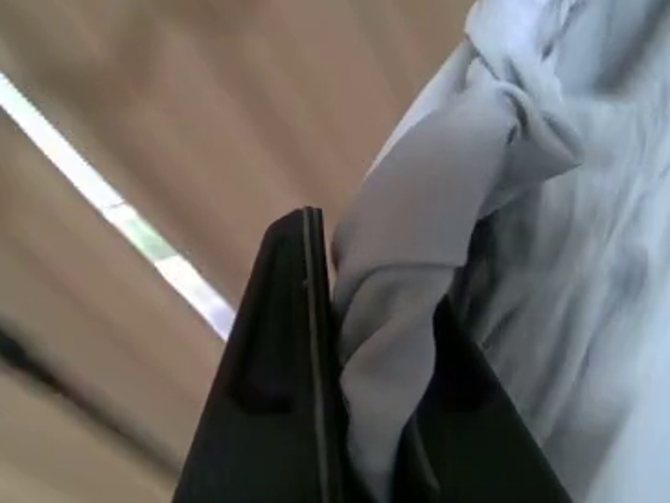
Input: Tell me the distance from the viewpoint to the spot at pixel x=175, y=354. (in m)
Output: 0.781 m
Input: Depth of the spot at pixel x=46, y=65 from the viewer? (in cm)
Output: 53.8 cm
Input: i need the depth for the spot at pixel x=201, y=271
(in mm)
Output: 730 mm
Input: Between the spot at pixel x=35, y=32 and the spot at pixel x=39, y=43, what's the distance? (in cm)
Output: 1.0 cm
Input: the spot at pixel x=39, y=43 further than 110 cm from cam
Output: no
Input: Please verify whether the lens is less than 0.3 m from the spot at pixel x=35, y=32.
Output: no
